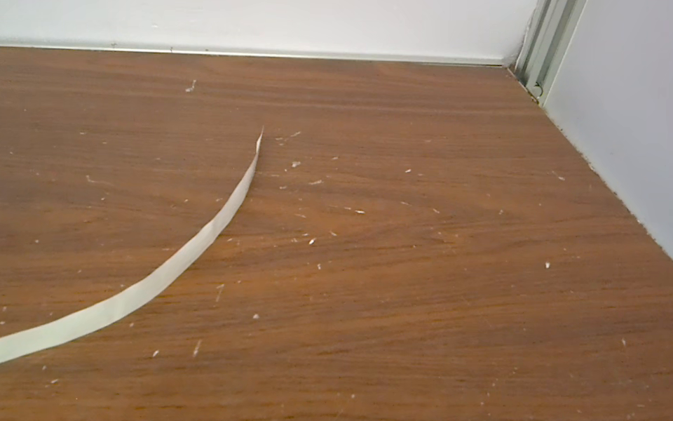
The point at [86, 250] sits 26 cm from the camera.
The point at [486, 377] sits 23 cm from the camera.
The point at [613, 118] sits 41 cm from the camera.
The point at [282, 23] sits 45 cm from the camera.
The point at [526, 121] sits 43 cm from the camera.
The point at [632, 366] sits 25 cm from the camera.
